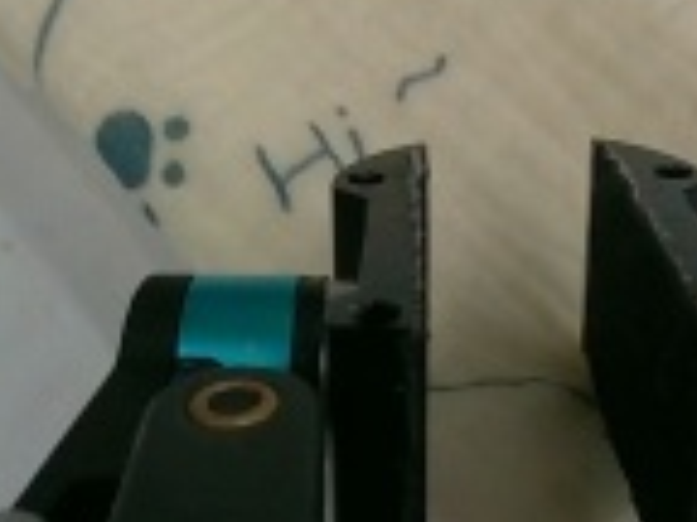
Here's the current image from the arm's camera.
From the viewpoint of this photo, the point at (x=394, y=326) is 0.07 meters away.
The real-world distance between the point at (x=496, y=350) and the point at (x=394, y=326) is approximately 0.03 meters.
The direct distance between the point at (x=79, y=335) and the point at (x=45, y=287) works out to 0.01 meters.
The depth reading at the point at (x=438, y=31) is 0.13 meters.
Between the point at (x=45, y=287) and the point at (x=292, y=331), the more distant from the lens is the point at (x=45, y=287).
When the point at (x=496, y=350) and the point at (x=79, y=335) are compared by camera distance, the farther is the point at (x=79, y=335).
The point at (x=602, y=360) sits 0.09 meters from the camera.
